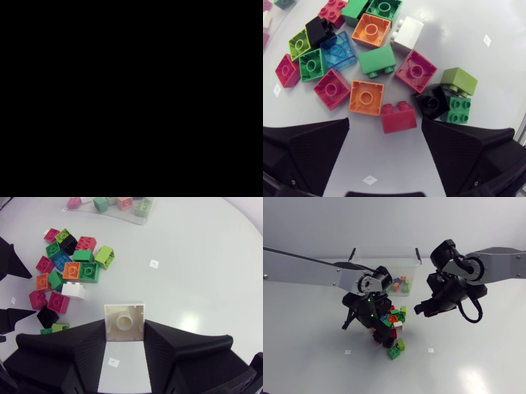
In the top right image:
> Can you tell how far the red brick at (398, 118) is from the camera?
The camera is 11.3 cm from the red brick at (398, 118).
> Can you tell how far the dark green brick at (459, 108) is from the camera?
The camera is 13.0 cm from the dark green brick at (459, 108).
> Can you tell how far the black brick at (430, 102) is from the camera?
The camera is 13.0 cm from the black brick at (430, 102).
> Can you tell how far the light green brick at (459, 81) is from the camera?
The camera is 11.4 cm from the light green brick at (459, 81).
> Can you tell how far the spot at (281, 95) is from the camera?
The camera is 12.9 cm from the spot at (281, 95).
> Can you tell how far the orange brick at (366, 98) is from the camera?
The camera is 12.2 cm from the orange brick at (366, 98).
